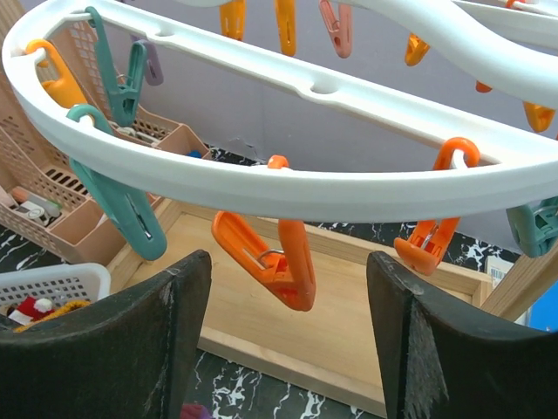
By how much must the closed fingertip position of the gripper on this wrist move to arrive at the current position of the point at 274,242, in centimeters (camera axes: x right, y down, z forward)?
(-1.0, 3.9, 52.7)

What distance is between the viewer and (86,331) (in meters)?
0.071

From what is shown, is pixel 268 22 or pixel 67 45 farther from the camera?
pixel 67 45

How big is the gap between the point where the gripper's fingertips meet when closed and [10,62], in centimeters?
14.1

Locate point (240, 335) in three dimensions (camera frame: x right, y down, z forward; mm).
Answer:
(-56, 187, 565)

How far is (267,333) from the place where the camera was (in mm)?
565

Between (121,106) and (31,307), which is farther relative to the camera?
(31,307)

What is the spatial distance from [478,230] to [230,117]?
539mm

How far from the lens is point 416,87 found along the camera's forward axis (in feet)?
1.833

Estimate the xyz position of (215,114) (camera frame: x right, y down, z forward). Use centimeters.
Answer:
(-13.4, -20.4, 82.9)

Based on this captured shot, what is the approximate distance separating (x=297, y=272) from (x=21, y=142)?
841 mm

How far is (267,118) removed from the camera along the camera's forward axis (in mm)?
755

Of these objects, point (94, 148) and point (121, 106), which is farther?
point (121, 106)

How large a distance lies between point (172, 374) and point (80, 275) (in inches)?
19.84

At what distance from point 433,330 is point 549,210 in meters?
0.129

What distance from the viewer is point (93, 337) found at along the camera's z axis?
0.224 ft

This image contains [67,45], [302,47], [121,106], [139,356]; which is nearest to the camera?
[139,356]

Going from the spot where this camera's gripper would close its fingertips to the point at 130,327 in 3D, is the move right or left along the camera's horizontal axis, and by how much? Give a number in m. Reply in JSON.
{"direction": "left", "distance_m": 0.035}

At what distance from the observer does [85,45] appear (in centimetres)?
76.9

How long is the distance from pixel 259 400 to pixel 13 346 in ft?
1.691

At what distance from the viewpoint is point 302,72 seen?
162mm

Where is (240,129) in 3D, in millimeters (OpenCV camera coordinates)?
(-81, -170, 817)

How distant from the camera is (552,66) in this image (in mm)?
146

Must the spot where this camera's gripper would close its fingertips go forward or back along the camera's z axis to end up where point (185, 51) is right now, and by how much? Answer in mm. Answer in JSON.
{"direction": "forward", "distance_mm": 52}

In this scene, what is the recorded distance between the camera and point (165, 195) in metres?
0.123

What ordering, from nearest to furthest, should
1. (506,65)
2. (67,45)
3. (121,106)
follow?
1. (506,65)
2. (121,106)
3. (67,45)

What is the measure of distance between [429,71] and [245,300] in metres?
0.444
